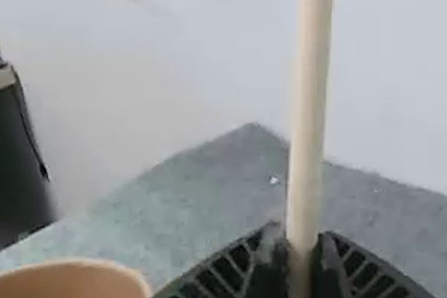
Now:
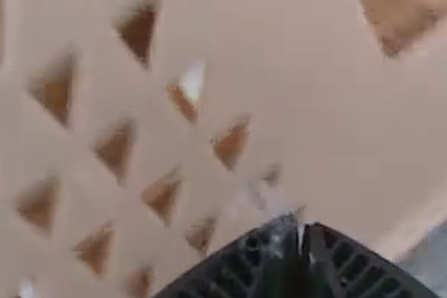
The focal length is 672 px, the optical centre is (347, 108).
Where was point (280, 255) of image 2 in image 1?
on the gripper
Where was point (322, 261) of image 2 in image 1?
on the gripper
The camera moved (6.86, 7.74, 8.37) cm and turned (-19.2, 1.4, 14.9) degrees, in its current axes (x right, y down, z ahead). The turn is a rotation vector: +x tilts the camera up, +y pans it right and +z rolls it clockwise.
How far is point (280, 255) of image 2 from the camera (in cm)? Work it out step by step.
In image 1: it moves with the camera, so can't triangulate
Depth ≈ 11.8 cm
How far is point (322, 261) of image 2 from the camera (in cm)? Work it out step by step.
In image 1: it moves with the camera, so can't triangulate
Depth ≈ 11.4 cm
